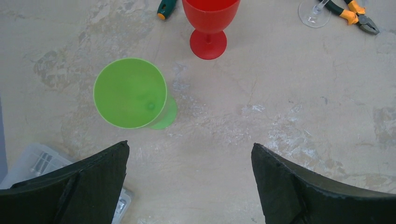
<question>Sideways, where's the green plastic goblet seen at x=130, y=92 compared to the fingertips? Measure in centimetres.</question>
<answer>9.4 centimetres left.</answer>
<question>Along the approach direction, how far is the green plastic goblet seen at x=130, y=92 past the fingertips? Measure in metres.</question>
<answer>0.135 metres.</answer>
